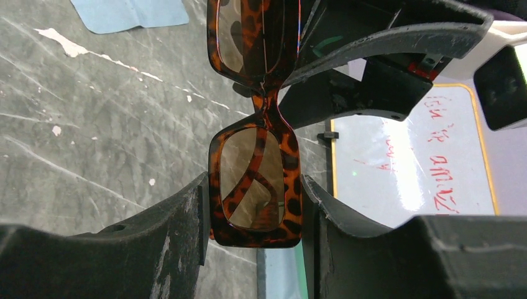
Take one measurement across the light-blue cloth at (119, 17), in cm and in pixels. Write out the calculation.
Real span ≈ 12.7 cm
Edge pixels: (80, 17), (187, 17)
Span in the image = 187 - 80 = 107 px
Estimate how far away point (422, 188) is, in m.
0.491
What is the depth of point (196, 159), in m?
0.329
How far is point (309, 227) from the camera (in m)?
0.101
